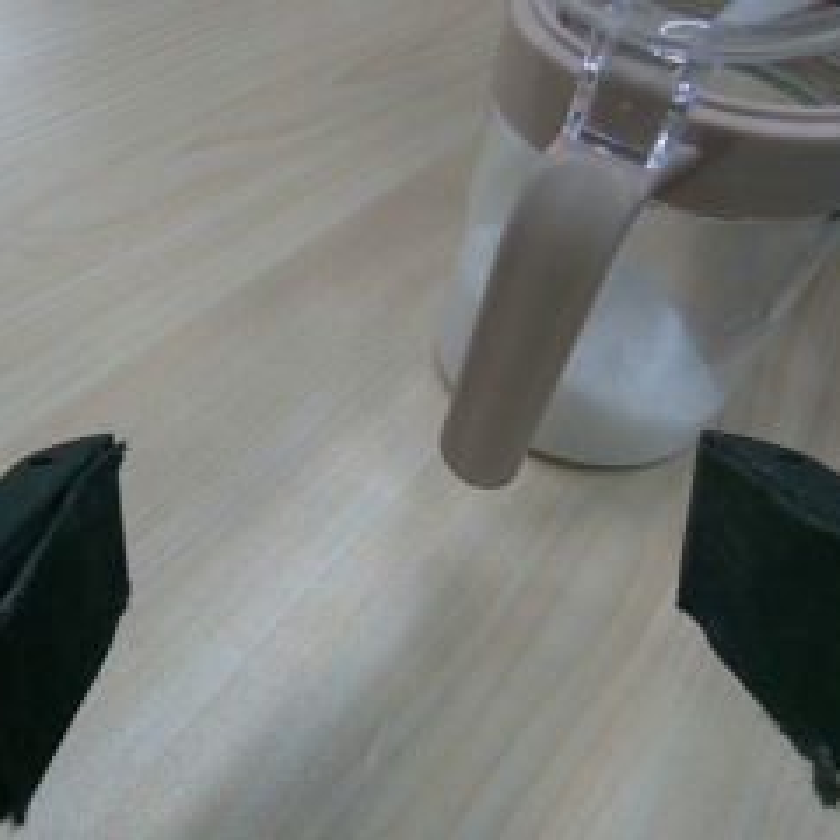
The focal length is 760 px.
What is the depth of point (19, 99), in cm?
29.6
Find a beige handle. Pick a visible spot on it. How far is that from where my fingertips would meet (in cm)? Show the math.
Where the fingertips would meet: at (411, 471), depth ≈ 11.4 cm
Beige handle: at (586, 190), depth ≈ 11.8 cm
Forward = object depth - fingertip depth = 11.8 - 11.4 = 0.4 cm
Right of the fingertips ≈ 2.8 cm
Down from the fingertips ≈ -4.3 cm
Distance = √(forward² + right² + down²) = √(0.4² + 2.8² + (-4.3)²) = 5.1 cm
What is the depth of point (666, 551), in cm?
17.9
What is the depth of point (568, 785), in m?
0.142
